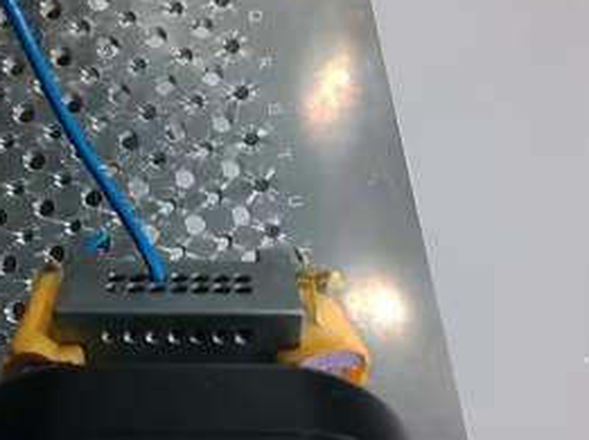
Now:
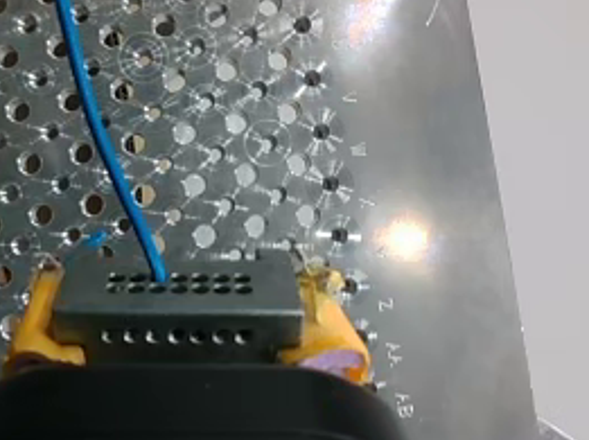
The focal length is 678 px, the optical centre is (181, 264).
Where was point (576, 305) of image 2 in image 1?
[520, 430]
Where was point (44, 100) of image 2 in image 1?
[30, 255]
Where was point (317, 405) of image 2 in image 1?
on the gripper
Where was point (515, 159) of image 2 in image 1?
[457, 298]
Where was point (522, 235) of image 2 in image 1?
[467, 367]
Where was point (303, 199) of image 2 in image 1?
hidden
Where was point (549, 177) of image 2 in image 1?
[488, 313]
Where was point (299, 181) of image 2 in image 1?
hidden
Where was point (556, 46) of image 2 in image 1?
[487, 197]
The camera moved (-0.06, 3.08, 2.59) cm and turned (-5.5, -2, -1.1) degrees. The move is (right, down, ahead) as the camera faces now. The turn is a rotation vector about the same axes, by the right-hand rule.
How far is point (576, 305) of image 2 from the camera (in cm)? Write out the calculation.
Match in image 1: (520, 430)
Lens distortion: small
Corrected for the turn = (520, 430) rotated by (5.5, 2, 1.1) degrees = (541, 371)
Parallax in y = 371 − 305 = 66 px
Pixels from centre = 371 − 264 = 107 px
Depth = (focal length × move down − pixels from centre × move ahead) ÷ parallax = (678 × 3.08 − 107 × 2.59) ÷ 66 = (2088.24 − 277.13) ÷ 66 = 1811.11 ÷ 66 = 27.4 cm
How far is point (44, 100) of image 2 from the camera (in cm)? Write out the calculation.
Match in image 1: (30, 255)
Lens distortion: small
Corrected for the turn = (30, 255) rotated by (5.5, 2, 1.1) degrees = (55, 187)
Parallax in y = 187 − 100 = 87 px
Pixels from centre = 187 − 264 = -77 px
Depth = (focal length × move down − pixels from centre × move ahead) ÷ parallax = (678 × 3.08 − (-77) × 2.59) ÷ 87 = (2088.24 − (-199.43)) ÷ 87 = 2287.67 ÷ 87 = 26.3 cm
